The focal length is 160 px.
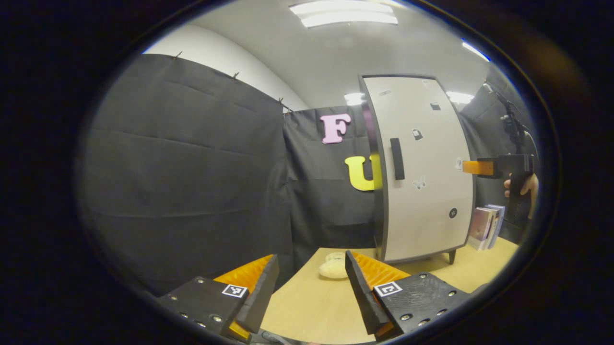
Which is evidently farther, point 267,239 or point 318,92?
point 318,92

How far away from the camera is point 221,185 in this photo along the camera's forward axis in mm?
951

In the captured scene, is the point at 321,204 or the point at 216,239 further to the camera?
the point at 321,204

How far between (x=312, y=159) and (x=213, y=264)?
1184mm

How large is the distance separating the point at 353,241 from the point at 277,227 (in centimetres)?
63.7

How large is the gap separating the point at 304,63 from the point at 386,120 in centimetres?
239.6

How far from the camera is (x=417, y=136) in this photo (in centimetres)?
42.3

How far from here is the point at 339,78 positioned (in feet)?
7.12

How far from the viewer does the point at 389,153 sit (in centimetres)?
45.8

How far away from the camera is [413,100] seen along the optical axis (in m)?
0.43

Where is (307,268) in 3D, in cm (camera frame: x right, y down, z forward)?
(0.9, 55.8, 66.5)

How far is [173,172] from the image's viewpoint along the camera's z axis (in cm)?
66.4

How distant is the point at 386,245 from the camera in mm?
442

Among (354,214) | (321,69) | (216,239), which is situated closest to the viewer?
(216,239)

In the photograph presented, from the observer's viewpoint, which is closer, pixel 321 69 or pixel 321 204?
pixel 321 204

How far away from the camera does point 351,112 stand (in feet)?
4.10

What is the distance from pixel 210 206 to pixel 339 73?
9.061ft

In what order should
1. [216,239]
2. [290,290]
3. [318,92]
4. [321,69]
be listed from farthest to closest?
[318,92] > [321,69] > [216,239] > [290,290]

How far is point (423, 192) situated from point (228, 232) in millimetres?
1120

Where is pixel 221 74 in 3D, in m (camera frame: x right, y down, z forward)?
(-0.801, -1.085, 0.997)

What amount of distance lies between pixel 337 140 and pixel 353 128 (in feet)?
0.60

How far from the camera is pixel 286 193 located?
1243mm

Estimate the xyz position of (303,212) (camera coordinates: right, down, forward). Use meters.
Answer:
(-0.020, 0.339, 1.174)
